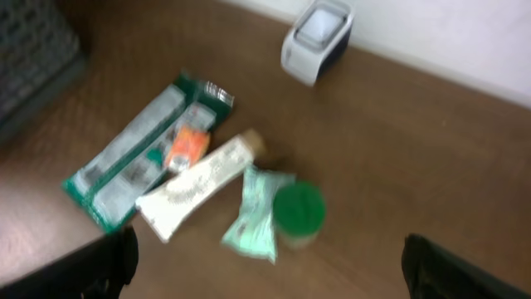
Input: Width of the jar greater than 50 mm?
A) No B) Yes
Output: B)
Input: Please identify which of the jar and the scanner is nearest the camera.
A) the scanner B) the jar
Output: B)
